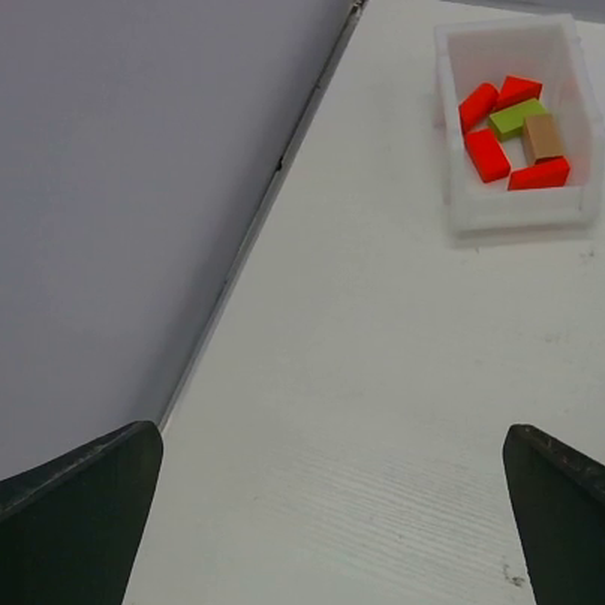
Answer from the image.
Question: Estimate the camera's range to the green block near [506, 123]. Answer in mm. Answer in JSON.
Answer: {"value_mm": 537}

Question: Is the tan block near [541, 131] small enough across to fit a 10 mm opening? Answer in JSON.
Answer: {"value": false}

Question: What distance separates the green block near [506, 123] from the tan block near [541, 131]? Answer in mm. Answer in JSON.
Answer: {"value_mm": 35}

